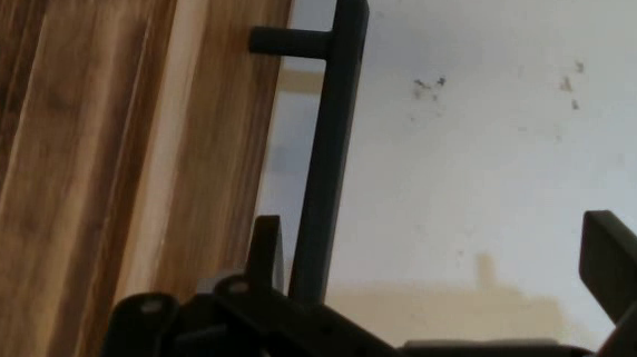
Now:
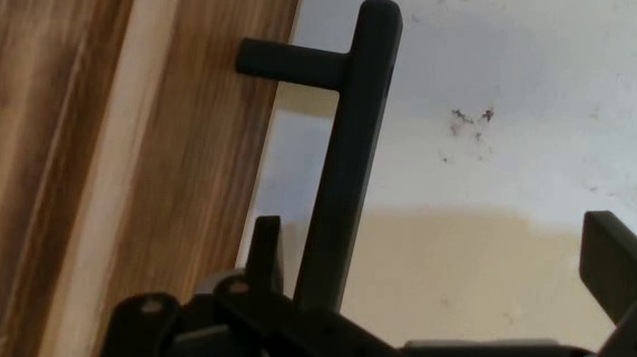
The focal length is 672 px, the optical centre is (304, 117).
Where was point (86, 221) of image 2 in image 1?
[156, 143]
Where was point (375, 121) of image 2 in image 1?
[354, 77]
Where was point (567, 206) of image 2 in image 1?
[505, 144]
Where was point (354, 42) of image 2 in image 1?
[334, 24]
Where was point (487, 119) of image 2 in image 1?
[441, 84]
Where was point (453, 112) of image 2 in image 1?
[415, 82]
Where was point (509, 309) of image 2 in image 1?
[468, 226]
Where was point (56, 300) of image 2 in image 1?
[138, 197]
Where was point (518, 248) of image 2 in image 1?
[471, 179]
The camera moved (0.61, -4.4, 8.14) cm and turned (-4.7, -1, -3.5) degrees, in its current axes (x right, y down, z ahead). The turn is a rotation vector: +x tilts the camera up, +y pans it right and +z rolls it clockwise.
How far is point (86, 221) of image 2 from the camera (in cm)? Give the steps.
In image 1: (156, 143)
Lens distortion: small
Corrected for the turn = (156, 143) rotated by (4.7, 1, 3.5) degrees = (169, 79)
Parallax in y = 79 - 221 = -142 px
Pixels from centre = 79 - 117 = -38 px
Depth = (focal length · move down - pixels from centre · move ahead) / parallax = (672 · (-4.4) - (-38) · 8.14) / (-142) = (-2956.8 - (-309.32)) / (-142) = -2647.48 / (-142) = 18.6 cm
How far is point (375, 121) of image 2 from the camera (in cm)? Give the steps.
In image 1: (354, 77)
Lens distortion: small
Corrected for the turn = (354, 77) rotated by (4.7, 1, 3.5) degrees = (370, 25)
Parallax in y = 25 - 121 = -96 px
Pixels from centre = 25 - 117 = -92 px
Depth = (focal length · move down - pixels from centre · move ahead) / parallax = (672 · (-4.4) - (-92) · 8.14) / (-96) = (-2956.8 - (-748.88)) / (-96) = -2207.92 / (-96) = 23.0 cm
